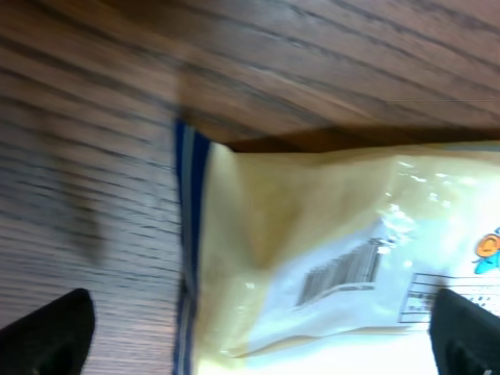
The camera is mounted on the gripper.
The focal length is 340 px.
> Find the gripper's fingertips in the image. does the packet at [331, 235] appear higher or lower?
In the image, the packet at [331, 235] appears higher than the gripper's fingertips.
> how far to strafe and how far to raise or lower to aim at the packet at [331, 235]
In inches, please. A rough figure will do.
Pointing the fingers straight at the packet at [331, 235] calls for a shift of 1in to the right and 1in up.
